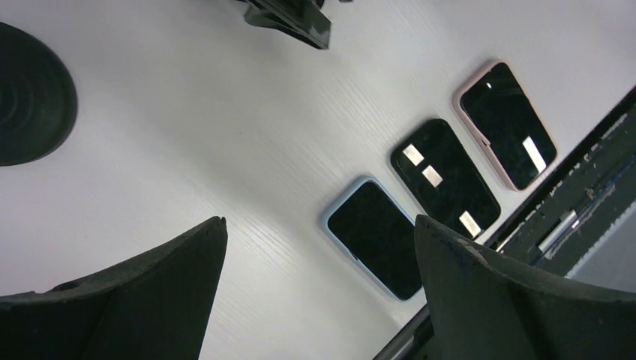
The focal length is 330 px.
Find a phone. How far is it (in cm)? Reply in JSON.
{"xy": [491, 103], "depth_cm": 35.6}
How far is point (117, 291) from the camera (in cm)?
7.0
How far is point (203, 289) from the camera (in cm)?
11.8
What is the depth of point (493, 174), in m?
0.38
